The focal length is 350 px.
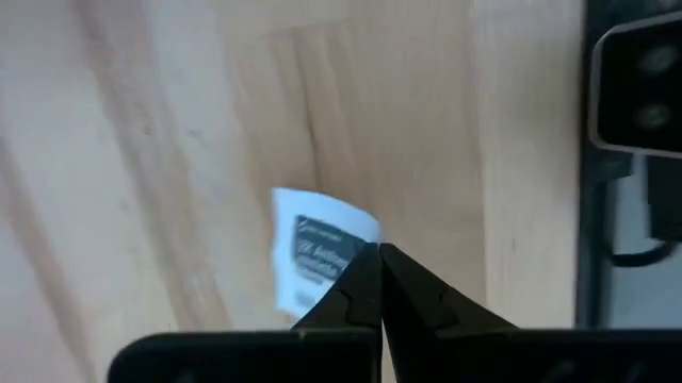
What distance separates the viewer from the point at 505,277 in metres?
0.150

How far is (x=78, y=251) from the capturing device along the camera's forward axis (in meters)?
0.132

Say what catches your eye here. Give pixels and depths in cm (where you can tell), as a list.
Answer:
- white packet (319, 252)
- table (160, 160): 12.6 cm

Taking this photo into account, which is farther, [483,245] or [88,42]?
[483,245]

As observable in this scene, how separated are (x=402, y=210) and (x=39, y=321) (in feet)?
0.503

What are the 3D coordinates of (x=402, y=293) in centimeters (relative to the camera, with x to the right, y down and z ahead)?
(1.3, 2.2, 7.7)

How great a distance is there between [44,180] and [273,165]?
0.083 metres

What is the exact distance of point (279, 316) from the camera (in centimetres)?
14.7

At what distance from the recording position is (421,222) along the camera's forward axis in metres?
0.140

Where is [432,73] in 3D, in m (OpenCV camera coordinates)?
(0.032, -0.044, 0.125)

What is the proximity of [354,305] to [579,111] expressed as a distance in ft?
0.407

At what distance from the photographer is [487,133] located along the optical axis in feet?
0.435

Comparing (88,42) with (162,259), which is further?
(162,259)

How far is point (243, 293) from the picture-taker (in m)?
0.142

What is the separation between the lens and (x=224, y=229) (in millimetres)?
134

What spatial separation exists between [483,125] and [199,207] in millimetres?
113

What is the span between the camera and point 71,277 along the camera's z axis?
13.4 centimetres
